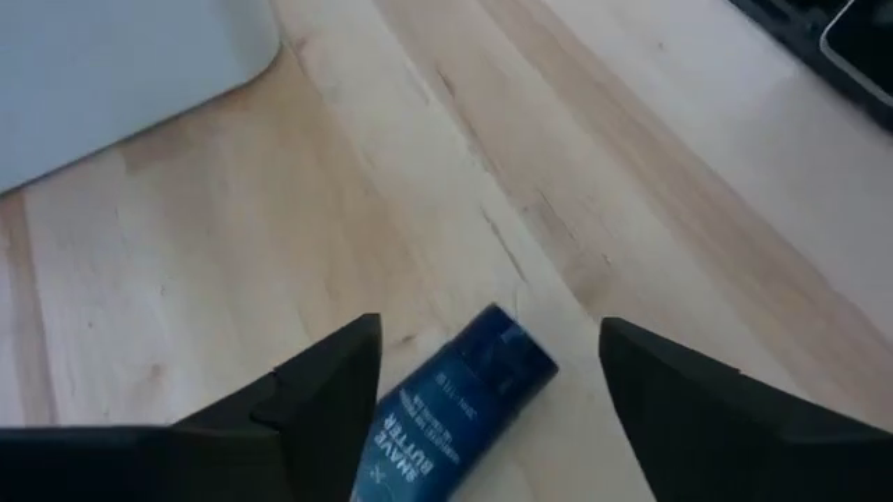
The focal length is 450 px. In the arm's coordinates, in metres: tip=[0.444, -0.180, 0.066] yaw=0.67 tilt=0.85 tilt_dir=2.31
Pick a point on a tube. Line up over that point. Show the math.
Tube: at (454, 406)
Spot straight below the gripper: (492, 355)
Error right in the image: about -0.010 m
Error up in the image: about -0.013 m
Image right, in the arm's axes = (cos(yaw), sin(yaw)) = (cos(0.67), sin(0.67)) = (0.784, 0.621)
Image up, in the arm's axes = (-sin(yaw), cos(yaw)) = (-0.621, 0.784)
Move = error right * image right + error up * image up = -0.010 * (0.784, 0.621) + (-0.013) * (-0.621, 0.784) = (0.000, -0.016) m
Goal = tip + move = (0.444, -0.180) + (0.000, -0.016) = (0.444, -0.196) m
Distance to move = sqrt(0.000^2 + (-0.016)^2) = 0.016 m
Already lined up (within 0.02 m)? 0.016 < 0.02, so yes
